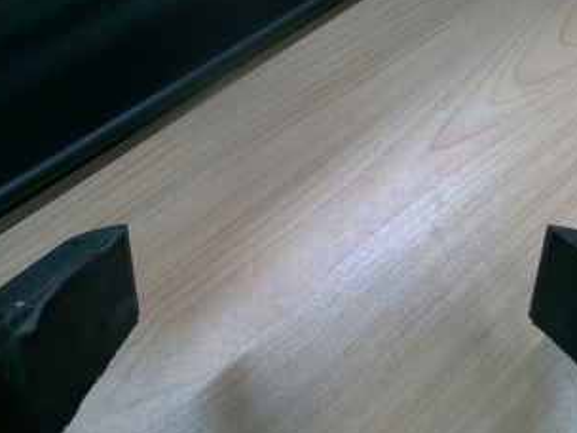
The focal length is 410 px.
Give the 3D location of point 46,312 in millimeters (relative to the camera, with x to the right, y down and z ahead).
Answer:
(-39, 15, 66)

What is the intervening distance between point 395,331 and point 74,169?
0.207 m

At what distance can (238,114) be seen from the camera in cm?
27.3

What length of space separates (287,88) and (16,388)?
0.824 feet

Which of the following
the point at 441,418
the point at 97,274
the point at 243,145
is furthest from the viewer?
the point at 243,145

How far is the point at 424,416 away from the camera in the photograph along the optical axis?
163 millimetres

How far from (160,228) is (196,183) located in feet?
0.114

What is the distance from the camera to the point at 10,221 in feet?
0.800

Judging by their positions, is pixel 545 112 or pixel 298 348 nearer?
pixel 298 348

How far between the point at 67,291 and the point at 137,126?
0.207m

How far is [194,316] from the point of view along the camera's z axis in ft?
0.663

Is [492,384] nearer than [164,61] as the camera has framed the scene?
Yes

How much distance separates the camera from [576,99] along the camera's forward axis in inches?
9.53

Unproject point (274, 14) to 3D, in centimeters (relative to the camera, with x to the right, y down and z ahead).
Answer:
(-1.0, -14.2, 28.9)

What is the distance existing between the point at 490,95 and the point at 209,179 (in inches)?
7.09

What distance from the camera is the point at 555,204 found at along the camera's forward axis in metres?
0.206

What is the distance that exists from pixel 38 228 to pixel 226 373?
148 millimetres

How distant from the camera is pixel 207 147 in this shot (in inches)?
10.29

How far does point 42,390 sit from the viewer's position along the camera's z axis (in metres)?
0.066

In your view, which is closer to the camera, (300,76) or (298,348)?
(298,348)

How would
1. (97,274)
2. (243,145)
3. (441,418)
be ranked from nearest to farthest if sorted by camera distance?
(97,274) → (441,418) → (243,145)

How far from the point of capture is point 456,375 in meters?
0.169

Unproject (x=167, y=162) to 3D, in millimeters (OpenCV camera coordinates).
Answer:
(-76, -34, 259)
